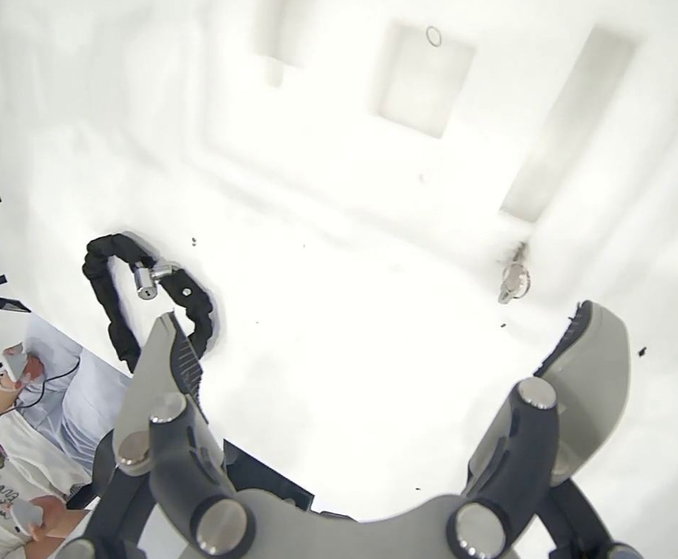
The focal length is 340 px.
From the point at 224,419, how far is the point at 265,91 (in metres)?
0.409

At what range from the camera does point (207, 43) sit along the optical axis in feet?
0.770

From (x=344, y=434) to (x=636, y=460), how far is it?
26.8cm

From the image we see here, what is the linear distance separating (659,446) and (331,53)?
35.7 centimetres

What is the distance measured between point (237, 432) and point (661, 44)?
53.9 centimetres

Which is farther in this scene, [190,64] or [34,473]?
[34,473]

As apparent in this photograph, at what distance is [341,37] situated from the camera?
0.201m

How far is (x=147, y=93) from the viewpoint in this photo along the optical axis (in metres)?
0.323

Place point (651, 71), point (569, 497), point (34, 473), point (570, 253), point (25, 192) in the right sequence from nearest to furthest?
point (569, 497)
point (651, 71)
point (570, 253)
point (25, 192)
point (34, 473)

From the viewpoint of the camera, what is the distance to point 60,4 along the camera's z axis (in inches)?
13.05

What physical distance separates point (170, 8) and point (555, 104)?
30.1 cm

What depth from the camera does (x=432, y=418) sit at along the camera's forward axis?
0.308 metres

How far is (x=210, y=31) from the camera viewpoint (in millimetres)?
231

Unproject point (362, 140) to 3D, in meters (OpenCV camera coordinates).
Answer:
(0.014, -0.086, 0.214)

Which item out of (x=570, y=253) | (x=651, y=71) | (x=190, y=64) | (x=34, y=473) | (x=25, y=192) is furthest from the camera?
(x=34, y=473)

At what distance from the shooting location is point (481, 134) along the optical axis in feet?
0.604

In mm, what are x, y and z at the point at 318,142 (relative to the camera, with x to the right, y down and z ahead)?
(-14, -89, 226)

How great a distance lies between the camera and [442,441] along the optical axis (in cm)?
31.2

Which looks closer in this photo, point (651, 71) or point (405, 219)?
point (651, 71)

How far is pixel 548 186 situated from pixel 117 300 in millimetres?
506

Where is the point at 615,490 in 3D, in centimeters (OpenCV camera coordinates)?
(22.9, 17.6, 24.7)

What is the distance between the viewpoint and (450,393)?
289 mm

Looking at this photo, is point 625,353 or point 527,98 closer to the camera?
point 625,353
